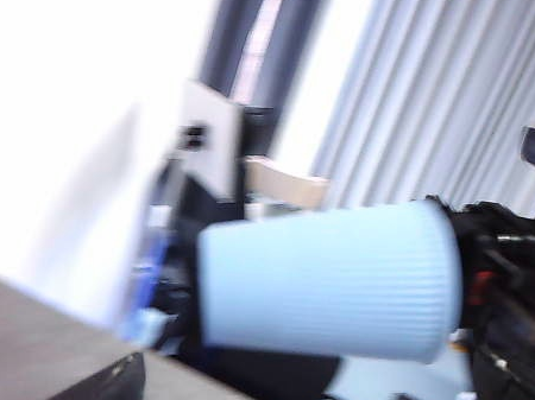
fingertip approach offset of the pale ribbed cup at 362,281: 5 in
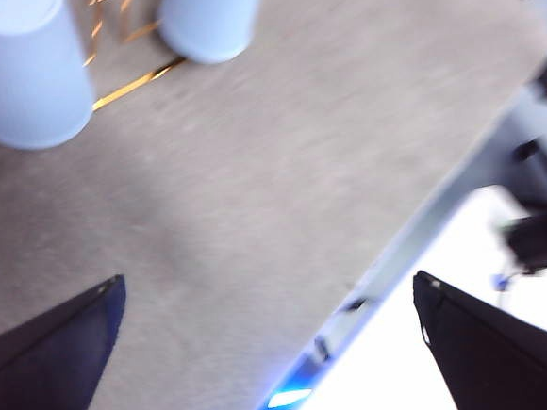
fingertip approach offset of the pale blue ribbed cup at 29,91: 6 in
